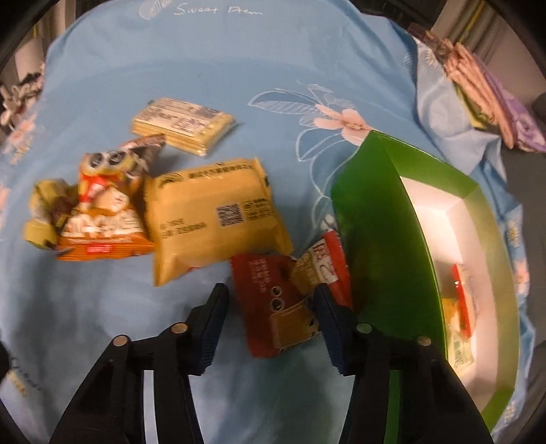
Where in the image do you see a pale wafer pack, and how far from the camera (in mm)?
[184,125], 164 mm

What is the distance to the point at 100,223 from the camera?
0.094m

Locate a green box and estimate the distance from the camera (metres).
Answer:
(386,239), 0.107 metres

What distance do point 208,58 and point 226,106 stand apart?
191mm

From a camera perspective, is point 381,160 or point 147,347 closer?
point 147,347

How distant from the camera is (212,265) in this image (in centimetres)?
13.3

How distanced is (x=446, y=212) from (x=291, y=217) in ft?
0.758

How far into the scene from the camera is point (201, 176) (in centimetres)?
12.8

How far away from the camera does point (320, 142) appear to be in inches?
8.13

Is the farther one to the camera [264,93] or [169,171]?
[264,93]

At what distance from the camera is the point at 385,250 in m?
0.107

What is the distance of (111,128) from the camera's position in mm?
167

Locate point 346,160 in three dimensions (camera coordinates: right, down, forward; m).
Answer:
(0.075, -0.074, 0.192)

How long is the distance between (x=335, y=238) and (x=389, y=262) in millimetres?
47

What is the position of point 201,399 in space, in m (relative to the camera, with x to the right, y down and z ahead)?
(-0.042, 0.099, 0.092)

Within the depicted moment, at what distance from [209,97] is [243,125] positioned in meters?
0.077

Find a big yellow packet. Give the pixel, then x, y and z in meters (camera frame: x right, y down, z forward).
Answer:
(212, 219), at (-0.034, -0.009, 0.117)

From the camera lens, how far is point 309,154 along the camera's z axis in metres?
0.196

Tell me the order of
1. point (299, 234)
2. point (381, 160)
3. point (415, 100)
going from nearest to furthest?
point (381, 160) → point (299, 234) → point (415, 100)

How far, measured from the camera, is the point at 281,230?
0.129m
